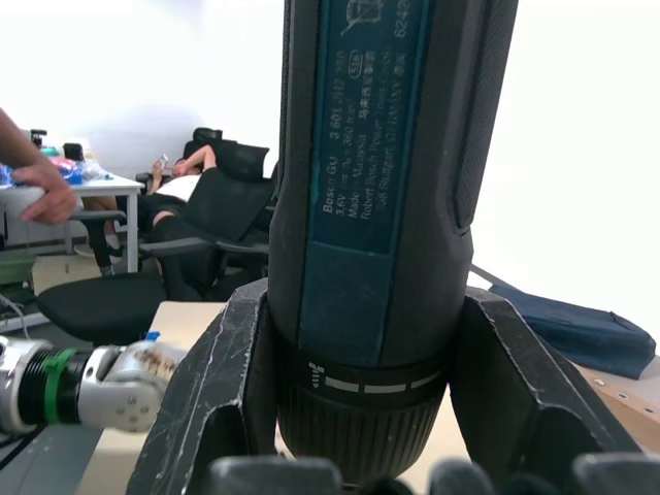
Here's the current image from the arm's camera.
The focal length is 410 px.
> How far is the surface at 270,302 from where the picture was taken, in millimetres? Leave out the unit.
76
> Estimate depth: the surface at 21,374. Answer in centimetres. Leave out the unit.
29
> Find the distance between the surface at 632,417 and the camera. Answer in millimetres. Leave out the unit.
446
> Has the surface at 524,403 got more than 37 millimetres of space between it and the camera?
Yes
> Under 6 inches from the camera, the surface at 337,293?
Yes
